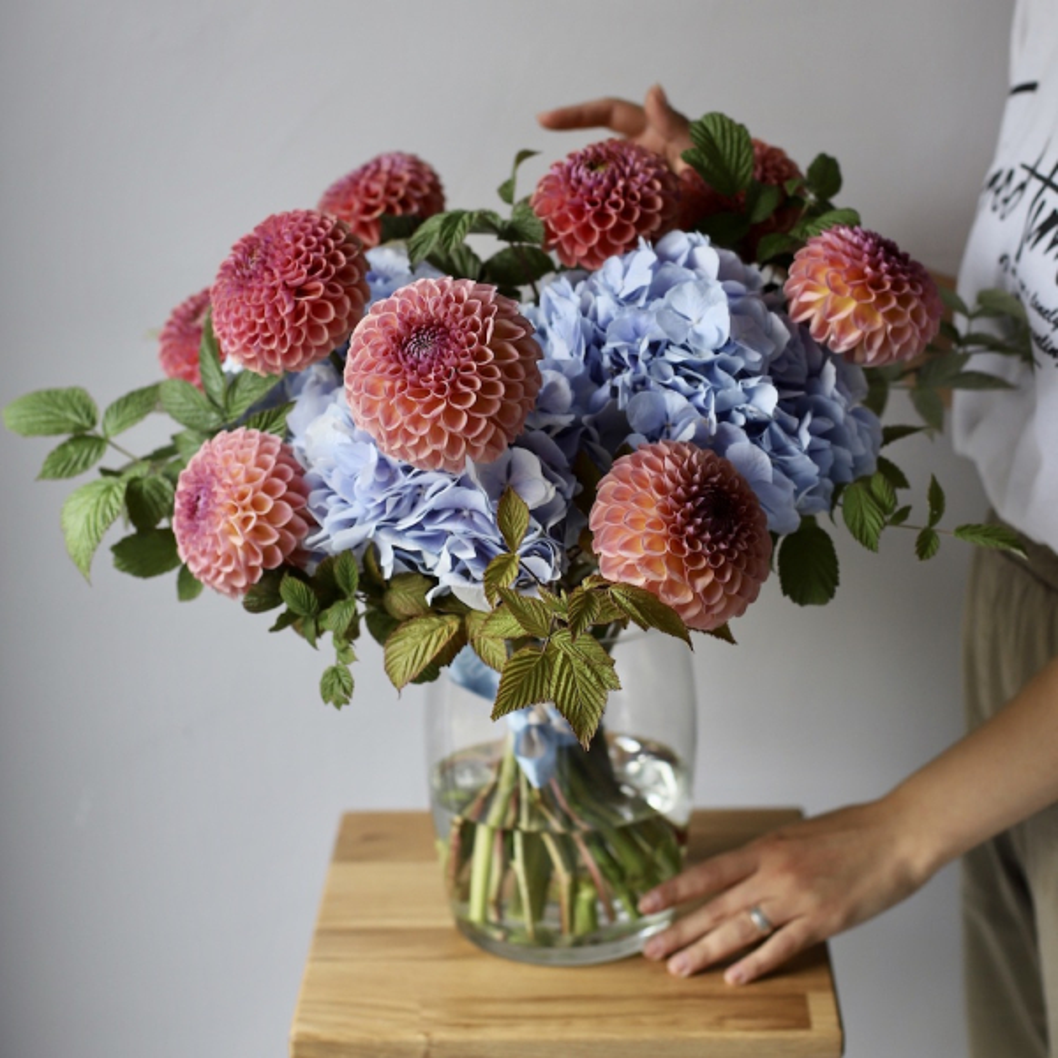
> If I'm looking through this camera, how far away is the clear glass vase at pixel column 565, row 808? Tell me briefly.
Depth: 128cm.
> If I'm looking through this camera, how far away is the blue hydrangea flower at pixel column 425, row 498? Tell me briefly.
Depth: 106cm.
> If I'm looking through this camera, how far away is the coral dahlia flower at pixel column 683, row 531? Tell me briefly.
Depth: 101cm.
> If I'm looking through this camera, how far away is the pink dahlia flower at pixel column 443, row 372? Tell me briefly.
Depth: 100cm.
